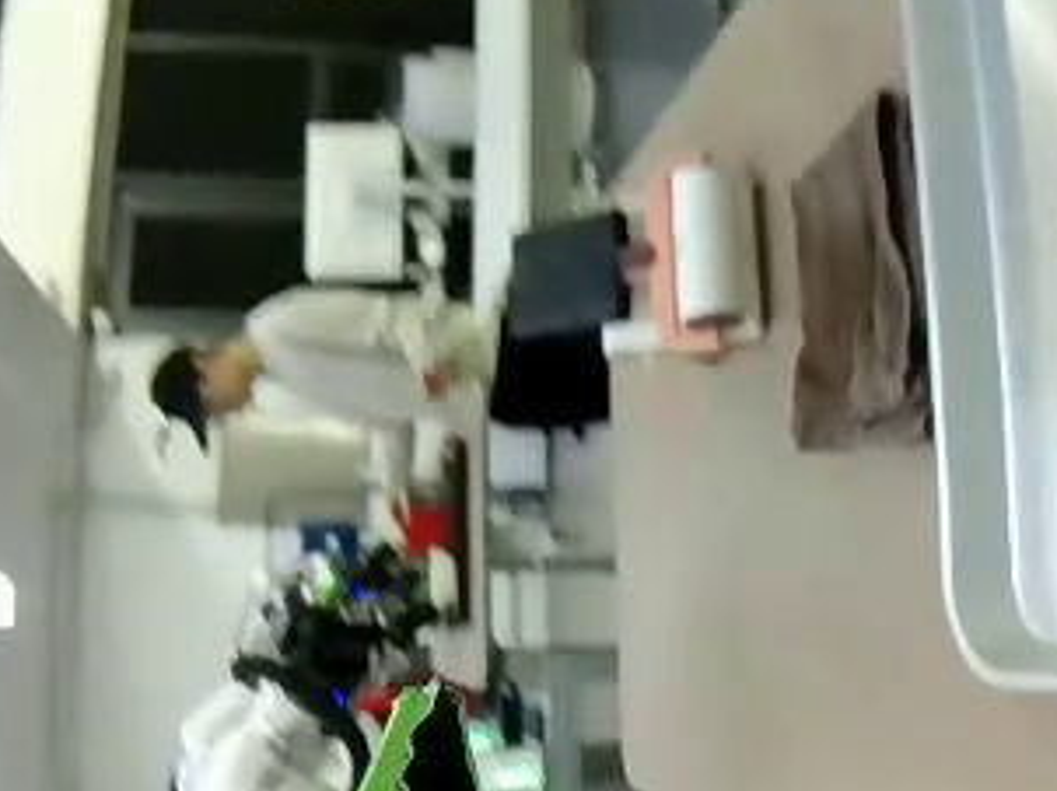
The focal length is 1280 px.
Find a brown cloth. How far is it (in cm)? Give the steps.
Position in the image: (862, 362)
Edge pixels: (861, 113), (861, 446)
Apparent size = 446 - 113 = 333 px
True size: about 17.4 cm
Depth = focal length * true size / apparent size = 1280 * 17.4 / 333 = 66.9 cm
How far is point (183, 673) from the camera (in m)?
5.92
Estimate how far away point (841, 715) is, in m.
0.68
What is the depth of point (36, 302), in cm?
547.4
